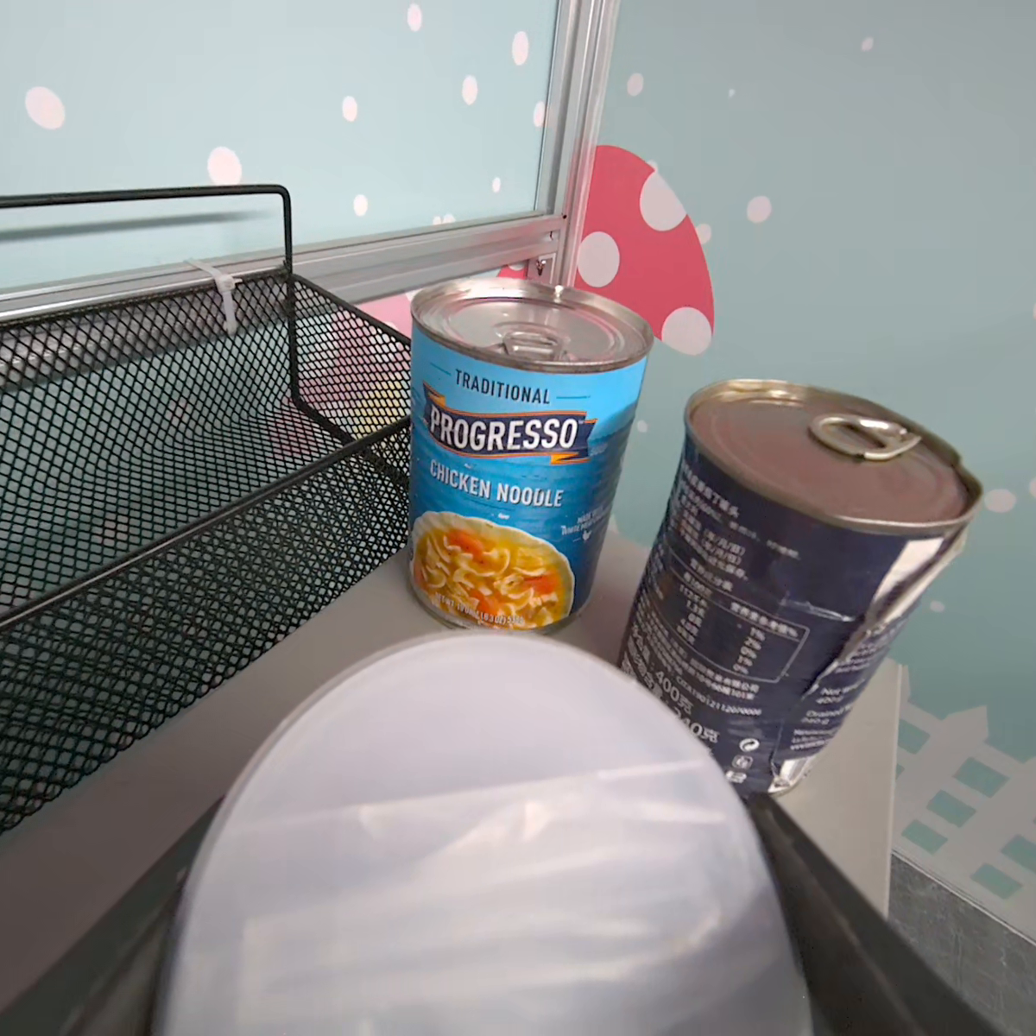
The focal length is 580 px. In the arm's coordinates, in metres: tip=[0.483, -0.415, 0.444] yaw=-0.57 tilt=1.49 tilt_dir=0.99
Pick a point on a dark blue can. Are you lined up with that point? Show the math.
Dark blue can: pixel (792, 576)
Spot straight below the gripper: (486, 833)
Offset right in the image ≈ 0.077 m
Offset up in the image ≈ 0.059 m
Image right, in the arm's axes = (cos(yaw), sin(yaw)) = (cos(-0.57), sin(-0.57)) = (0.842, -0.540)
Image up, in the arm's axes = (-sin(yaw), cos(yaw)) = (0.540, 0.842)
Move = offset right × image right + offset up × image up = 0.077 × (0.842, -0.540) + 0.059 × (0.540, 0.842) = (0.097, 0.008) m
New position = tip + move = (0.483, -0.415) + (0.097, 0.008) = (0.580, -0.407) m
Distance to move = √(0.097² + 0.008²) = 0.097 m
Lined up (within 0.02 m)? 0.097 ≥ 0.02, so no
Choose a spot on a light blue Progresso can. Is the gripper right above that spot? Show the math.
Light blue Progresso can: pixel (525, 468)
Spot straight below the gripper: (486, 833)
Offset right in the image ≈ 0.014 m
Offset up in the image ≈ 0.112 m
Image right, in the arm's axes = (cos(yaw), sin(yaw)) = (cos(-0.57), sin(-0.57)) = (0.842, -0.540)
Image up, in the arm's axes = (-sin(yaw), cos(yaw)) = (0.540, 0.842)
Move = offset right × image right + offset up × image up = 0.014 × (0.842, -0.540) + 0.112 × (0.540, 0.842) = (0.072, 0.087) m
New position = tip + move = (0.483, -0.415) + (0.072, 0.087) = (0.555, -0.328) m
Distance to move = √(0.072² + 0.087²) = 0.113 m
Lined up (within 0.02 m)? 0.113 ≥ 0.02, so no
